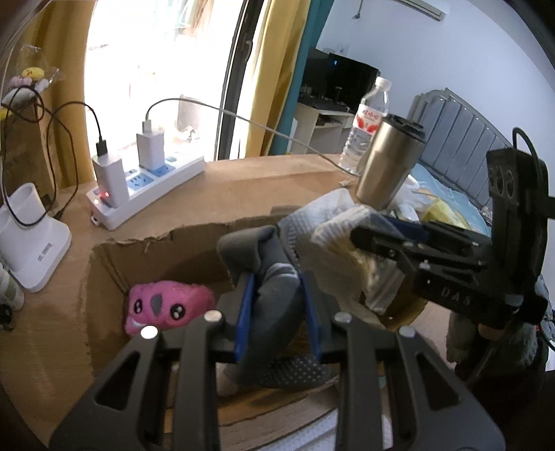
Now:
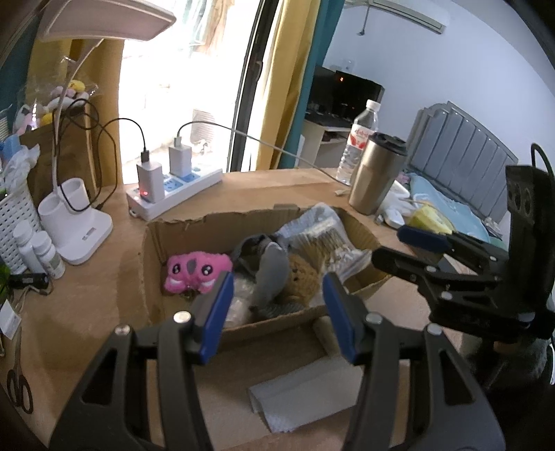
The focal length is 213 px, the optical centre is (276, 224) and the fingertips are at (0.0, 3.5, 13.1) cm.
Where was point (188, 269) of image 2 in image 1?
[153, 308]
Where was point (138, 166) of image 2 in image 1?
[94, 161]
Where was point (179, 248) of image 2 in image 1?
[144, 273]
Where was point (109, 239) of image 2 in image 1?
[68, 257]
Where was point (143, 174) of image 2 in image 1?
[99, 171]
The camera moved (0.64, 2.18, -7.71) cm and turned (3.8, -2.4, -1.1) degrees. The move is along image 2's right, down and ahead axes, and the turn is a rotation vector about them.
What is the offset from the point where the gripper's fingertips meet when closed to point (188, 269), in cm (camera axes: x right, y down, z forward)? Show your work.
Same point in image 1: (153, 308)
Lens distortion: too large to triangulate
Depth by eye ≈ 20.1 cm
Right of the camera ≈ -8.9 cm
Down from the camera ≈ 4.6 cm
From the fingertips = (right, down, depth) - fingertips = (-8.9, 4.6, 20.1) - (0.0, 3.5, 13.1) = (-8.9, 1.1, 7.0) cm
Would closing now pinch that exact spot? no
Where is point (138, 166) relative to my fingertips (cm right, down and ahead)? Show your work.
Same point in image 1: (94, 161)
Lens distortion: too large to triangulate
Depth by eye ≈ 25.5 cm
Right of the camera ≈ -20.1 cm
Down from the camera ≈ -8.5 cm
From the fingertips = (right, down, depth) - fingertips = (-20.1, -8.5, 25.5) - (0.0, 3.5, 13.1) = (-20.1, -12.0, 12.4) cm
Would closing now pinch that exact spot? no
